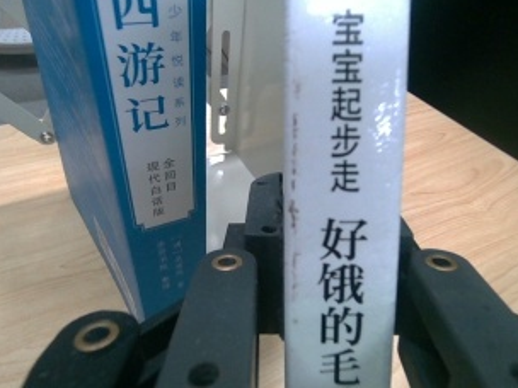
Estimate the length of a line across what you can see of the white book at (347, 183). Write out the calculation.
Actual size ≈ 2.0 cm
Opposite edges: (285, 181), (400, 185)
Size in the image = sqrt((400 - 285)^2 + (185 - 181)^2) = 115 px
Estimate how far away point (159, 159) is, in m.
0.106
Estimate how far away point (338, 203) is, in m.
0.064
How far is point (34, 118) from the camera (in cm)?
25.2
